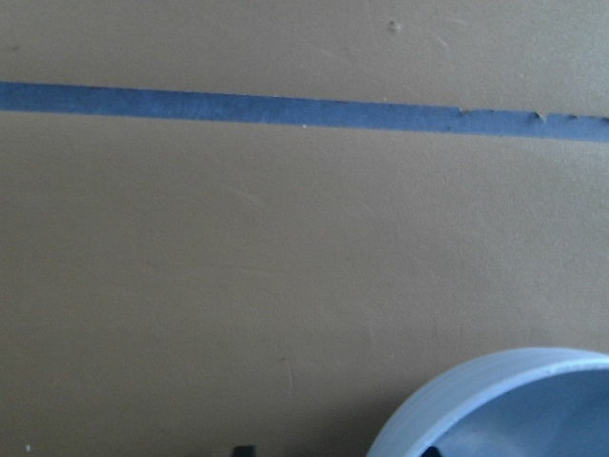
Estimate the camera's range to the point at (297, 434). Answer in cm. About 17.2 cm from the camera.
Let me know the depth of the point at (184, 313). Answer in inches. Depth: 6.4 in.
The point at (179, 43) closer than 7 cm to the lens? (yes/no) no
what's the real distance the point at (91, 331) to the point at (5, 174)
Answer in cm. It's about 6.3 cm.
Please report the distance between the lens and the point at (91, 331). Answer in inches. 6.3 in, roughly.
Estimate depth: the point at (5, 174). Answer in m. It's 0.153 m away.
